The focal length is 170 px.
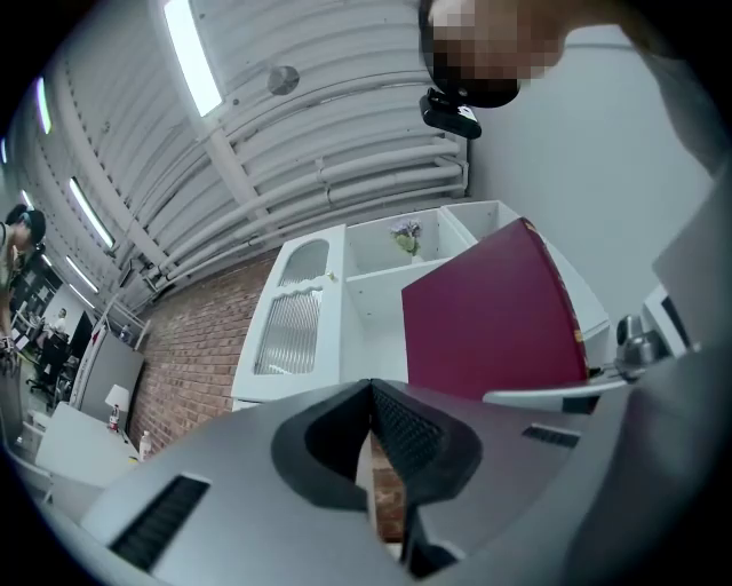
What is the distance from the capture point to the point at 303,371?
1.123 ft

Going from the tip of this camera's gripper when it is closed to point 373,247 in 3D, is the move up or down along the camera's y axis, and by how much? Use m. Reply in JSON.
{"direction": "up", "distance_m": 0.251}

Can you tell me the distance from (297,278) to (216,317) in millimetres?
1094

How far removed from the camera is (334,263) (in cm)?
52.7

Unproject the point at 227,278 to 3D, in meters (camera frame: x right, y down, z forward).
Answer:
(-1.359, -0.140, 1.411)

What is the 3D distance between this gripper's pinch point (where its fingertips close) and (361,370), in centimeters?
40.9

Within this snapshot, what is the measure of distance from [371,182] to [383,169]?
335mm

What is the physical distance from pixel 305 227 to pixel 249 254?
0.70 m

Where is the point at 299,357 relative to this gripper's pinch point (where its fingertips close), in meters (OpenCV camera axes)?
(-0.163, 0.095, 0.257)

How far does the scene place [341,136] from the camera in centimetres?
110.7

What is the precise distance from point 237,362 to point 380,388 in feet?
3.45

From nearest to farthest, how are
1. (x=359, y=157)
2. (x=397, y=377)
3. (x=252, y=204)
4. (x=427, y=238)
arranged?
(x=397, y=377) → (x=427, y=238) → (x=252, y=204) → (x=359, y=157)

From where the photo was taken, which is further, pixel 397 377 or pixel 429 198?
pixel 429 198

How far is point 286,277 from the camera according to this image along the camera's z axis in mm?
567

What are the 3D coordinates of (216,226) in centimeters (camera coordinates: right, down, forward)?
(-132.4, -59.3, 118.5)

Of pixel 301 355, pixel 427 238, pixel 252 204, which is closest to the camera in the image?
pixel 301 355

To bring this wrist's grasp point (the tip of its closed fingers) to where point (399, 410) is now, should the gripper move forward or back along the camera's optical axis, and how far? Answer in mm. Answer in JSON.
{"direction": "back", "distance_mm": 34}

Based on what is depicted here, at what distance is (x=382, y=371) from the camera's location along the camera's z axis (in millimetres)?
536

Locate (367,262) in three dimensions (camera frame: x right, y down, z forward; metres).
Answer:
(0.004, -0.141, 0.788)

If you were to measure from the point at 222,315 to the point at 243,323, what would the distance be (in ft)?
1.05

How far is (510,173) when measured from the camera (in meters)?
0.73

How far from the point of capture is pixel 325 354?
13.60 inches

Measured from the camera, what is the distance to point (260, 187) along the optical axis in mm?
1339

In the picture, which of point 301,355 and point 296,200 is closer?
point 301,355

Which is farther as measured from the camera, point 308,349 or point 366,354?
point 366,354

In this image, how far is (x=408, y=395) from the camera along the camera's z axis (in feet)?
0.27

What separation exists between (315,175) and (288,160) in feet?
1.69
